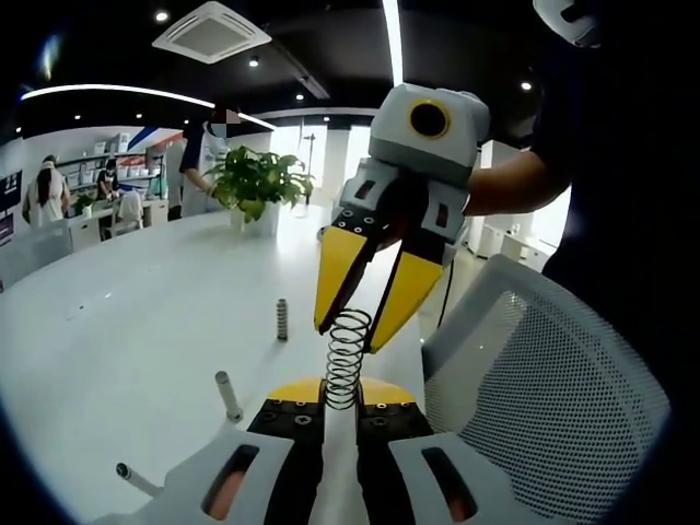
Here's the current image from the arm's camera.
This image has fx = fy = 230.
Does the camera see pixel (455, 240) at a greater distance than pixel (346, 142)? no
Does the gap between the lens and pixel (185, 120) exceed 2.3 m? yes
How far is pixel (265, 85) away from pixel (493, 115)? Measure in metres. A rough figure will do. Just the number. 4.4
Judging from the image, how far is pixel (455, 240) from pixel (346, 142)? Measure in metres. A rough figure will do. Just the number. 5.3
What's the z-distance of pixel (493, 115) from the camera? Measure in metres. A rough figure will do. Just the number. 2.9
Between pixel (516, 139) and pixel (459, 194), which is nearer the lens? pixel (459, 194)
